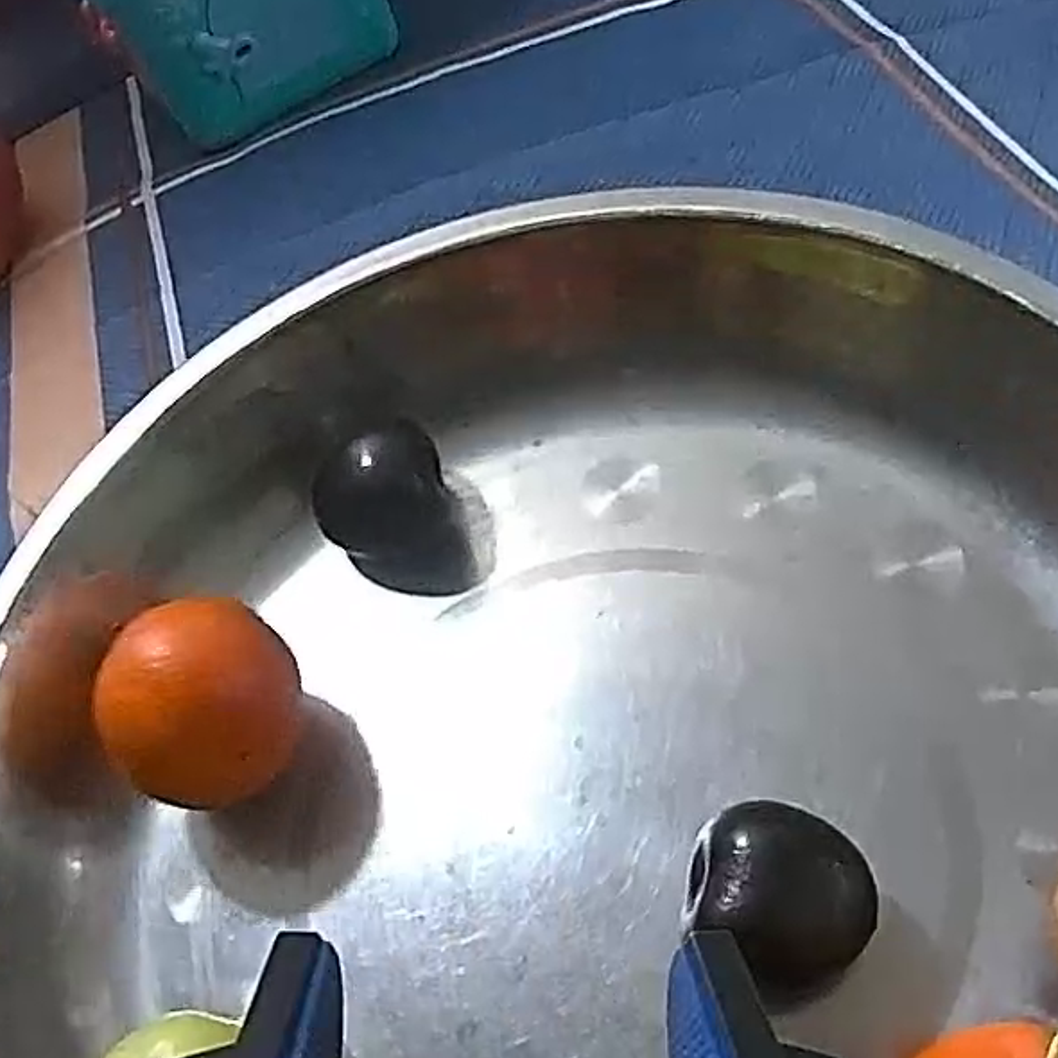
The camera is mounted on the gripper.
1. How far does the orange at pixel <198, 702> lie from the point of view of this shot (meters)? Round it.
~0.17 meters.
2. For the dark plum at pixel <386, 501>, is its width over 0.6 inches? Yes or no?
Yes.
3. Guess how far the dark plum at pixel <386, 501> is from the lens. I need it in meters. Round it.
~0.20 meters.
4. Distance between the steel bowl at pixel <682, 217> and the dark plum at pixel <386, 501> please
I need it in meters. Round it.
~0.08 meters.
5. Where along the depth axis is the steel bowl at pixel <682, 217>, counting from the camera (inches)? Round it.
~7 inches.
